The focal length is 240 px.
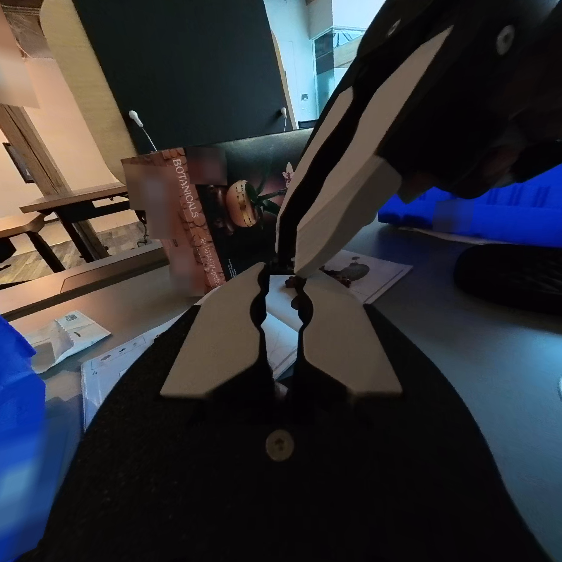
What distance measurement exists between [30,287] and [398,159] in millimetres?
683

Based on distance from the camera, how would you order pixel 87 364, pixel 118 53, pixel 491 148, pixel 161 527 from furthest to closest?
pixel 118 53 → pixel 87 364 → pixel 491 148 → pixel 161 527

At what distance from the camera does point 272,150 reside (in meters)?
0.326

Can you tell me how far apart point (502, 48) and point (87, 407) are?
1.080 feet

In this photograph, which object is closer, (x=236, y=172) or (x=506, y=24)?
(x=506, y=24)

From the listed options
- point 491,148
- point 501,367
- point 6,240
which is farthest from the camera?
point 6,240

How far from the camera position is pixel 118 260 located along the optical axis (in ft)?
1.793

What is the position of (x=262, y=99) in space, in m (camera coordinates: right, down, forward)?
(-0.034, -0.325, 0.422)

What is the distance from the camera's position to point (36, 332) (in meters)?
0.314

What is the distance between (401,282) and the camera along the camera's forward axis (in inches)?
12.04

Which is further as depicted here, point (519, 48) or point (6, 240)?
point (6, 240)

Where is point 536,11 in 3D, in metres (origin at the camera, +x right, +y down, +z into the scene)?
(0.065, -0.069, 0.060)

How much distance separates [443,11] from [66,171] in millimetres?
5586

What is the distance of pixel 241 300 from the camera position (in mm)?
98

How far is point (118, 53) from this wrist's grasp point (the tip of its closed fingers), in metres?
0.406

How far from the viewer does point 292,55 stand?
4377mm

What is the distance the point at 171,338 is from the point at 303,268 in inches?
2.35

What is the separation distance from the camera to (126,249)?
283.4 centimetres

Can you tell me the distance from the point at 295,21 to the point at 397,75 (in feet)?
20.047

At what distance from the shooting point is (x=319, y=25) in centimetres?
416.6

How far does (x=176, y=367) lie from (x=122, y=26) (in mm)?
475

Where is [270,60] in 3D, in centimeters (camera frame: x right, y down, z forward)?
(-2.0, -39.3, 42.0)

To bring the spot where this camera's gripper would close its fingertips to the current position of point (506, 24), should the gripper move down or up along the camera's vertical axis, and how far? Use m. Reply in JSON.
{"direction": "up", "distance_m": 0.056}

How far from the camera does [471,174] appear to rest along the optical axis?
0.118 metres

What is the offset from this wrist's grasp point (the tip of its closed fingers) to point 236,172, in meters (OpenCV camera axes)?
(-0.058, -0.133, 0.163)

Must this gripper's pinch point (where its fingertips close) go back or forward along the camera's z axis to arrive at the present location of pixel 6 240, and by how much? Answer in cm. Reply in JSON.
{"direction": "forward", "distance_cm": 116.0}

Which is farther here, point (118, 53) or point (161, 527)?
point (118, 53)
